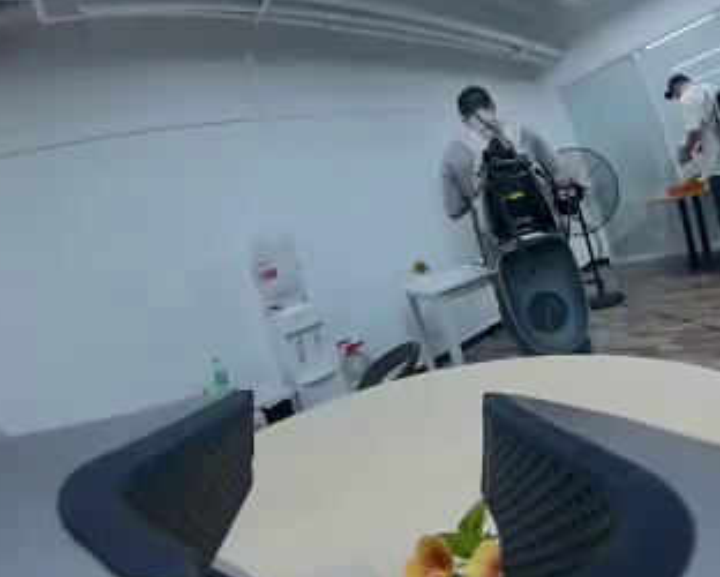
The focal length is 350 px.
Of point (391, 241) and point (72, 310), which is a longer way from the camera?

Point (391, 241)

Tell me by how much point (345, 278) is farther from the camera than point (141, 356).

60 centimetres

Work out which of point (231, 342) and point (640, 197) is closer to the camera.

Point (231, 342)

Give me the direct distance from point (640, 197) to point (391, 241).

326 centimetres

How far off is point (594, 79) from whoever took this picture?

328 centimetres

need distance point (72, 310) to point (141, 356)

47 centimetres

